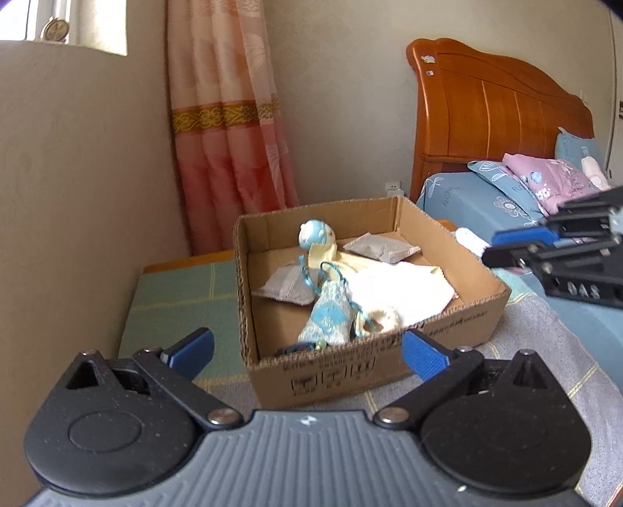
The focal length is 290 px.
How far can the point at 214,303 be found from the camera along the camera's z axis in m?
0.341

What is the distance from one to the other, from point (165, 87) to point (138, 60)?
0.661 ft

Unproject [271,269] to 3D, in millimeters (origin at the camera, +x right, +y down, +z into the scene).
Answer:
(-48, 9, 374)

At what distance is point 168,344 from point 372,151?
1.148 m

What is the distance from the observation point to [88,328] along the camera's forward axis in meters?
0.234

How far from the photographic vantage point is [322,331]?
0.258m

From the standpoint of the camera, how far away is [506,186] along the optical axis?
35.00 inches

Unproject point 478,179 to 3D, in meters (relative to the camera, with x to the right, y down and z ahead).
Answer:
(0.715, -0.346, 1.036)

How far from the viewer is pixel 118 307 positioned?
312 mm

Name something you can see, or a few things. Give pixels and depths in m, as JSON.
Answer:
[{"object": "blue-capped doll", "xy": [317, 236], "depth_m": 0.370}, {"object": "white cloth", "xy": [401, 286], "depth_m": 0.316}, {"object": "blue patterned pouch", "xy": [329, 316], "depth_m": 0.266}]

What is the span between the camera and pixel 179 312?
32.8 centimetres

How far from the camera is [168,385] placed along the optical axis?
0.232 feet

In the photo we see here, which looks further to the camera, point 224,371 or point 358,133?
point 358,133

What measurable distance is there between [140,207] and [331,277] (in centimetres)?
34.8

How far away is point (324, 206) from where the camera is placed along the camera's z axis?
39.9 centimetres

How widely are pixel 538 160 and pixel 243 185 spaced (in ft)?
3.704

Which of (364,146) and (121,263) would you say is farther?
(364,146)

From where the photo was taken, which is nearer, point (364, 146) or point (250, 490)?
point (250, 490)
